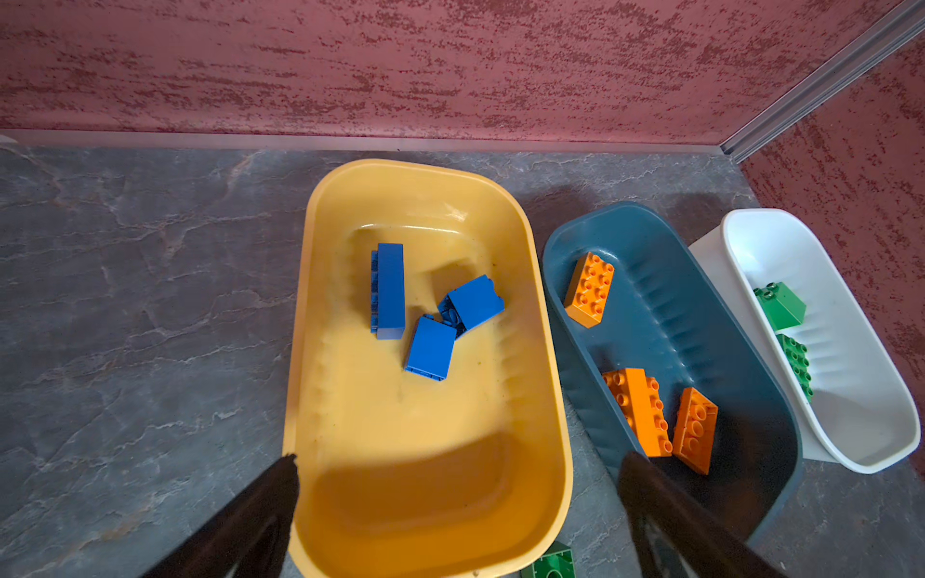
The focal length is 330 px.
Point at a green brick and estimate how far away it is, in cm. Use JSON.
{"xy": [782, 306], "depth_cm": 37.1}
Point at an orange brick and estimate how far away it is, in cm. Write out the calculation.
Location: (695, 428)
Edge pixels: (689, 466), (700, 393)
Size in pixels = √((700 − 689)² + (466 − 393)²) = 74 px
True size ≈ 6.8 cm
Depth = focal length × true size / size in pixels = 330 × 6.8 / 74 = 30.3 cm
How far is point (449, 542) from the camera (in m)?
0.197
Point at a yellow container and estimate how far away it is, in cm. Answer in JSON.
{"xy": [435, 466], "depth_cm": 23.5}
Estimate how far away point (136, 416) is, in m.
0.200
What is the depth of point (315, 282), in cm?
21.1
